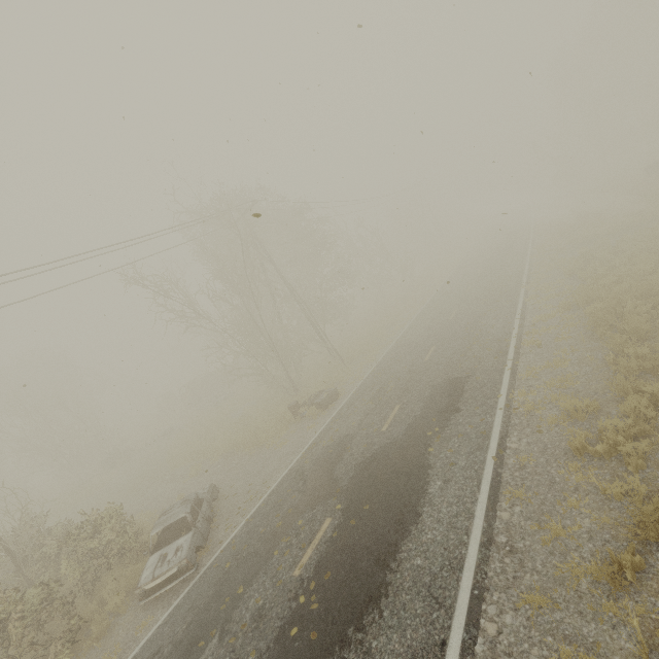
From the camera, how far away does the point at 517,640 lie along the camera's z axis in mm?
4566

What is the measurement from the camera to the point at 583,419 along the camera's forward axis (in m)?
7.51

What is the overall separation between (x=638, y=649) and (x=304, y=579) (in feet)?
17.8

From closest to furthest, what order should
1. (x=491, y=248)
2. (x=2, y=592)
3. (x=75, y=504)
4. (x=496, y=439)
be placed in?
(x=496, y=439), (x=2, y=592), (x=75, y=504), (x=491, y=248)

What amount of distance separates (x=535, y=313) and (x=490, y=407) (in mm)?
7102

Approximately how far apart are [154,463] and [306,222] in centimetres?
2305

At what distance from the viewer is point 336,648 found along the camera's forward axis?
17.8ft

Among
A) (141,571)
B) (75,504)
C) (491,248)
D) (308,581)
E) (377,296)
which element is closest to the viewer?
(308,581)

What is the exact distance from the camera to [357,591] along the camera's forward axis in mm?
6152

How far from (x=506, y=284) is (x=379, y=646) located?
19.0m

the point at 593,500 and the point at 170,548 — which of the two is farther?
the point at 170,548

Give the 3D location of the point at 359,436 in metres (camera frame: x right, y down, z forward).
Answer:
(1.06, 3.72, 11.49)

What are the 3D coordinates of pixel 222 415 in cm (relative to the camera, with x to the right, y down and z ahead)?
(-782, 631, 2419)

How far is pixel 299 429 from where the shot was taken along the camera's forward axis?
1557 cm

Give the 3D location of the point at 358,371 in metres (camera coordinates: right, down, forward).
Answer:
(1.71, 2.44, 19.25)

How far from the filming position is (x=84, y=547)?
436 inches

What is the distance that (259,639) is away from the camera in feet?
20.4

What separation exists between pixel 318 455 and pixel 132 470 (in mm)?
21206

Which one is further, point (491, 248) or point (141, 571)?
point (491, 248)

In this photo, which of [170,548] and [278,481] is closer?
[170,548]
